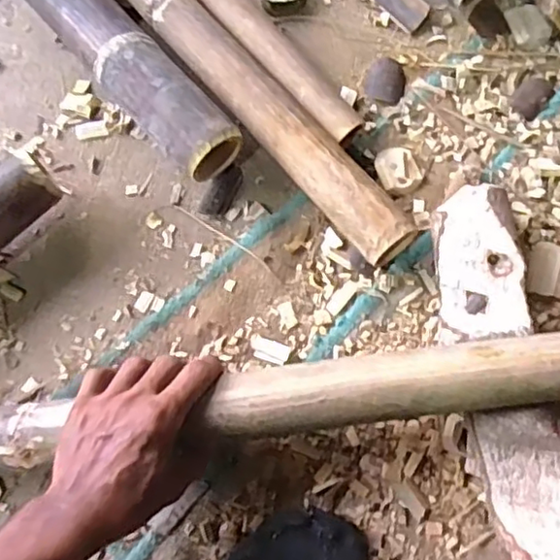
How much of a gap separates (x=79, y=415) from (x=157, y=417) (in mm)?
64

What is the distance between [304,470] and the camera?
22.04 inches

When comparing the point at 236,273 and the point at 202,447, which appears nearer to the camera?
the point at 202,447

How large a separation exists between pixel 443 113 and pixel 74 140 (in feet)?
1.205

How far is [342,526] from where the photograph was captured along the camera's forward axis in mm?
527

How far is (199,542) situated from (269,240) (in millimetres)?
266

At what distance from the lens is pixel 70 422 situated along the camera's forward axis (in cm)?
49.7

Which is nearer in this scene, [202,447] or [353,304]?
[202,447]

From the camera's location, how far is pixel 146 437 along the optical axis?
47.5 centimetres

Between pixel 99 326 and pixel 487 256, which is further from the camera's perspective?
pixel 99 326

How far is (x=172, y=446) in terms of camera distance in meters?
0.487

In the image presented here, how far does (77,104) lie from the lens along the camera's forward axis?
655mm

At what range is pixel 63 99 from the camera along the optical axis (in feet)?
2.170

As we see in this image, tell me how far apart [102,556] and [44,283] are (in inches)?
9.67

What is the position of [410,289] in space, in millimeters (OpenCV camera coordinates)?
(122, 9, 586)

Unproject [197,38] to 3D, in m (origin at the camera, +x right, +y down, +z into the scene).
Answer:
(-0.076, -0.229, 0.608)

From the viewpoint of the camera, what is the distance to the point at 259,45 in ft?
2.014

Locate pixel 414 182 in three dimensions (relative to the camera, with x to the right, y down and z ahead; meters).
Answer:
(0.132, -0.095, 0.609)

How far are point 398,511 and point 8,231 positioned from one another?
0.413 metres

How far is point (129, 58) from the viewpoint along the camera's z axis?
0.586m

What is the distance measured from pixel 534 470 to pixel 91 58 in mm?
525
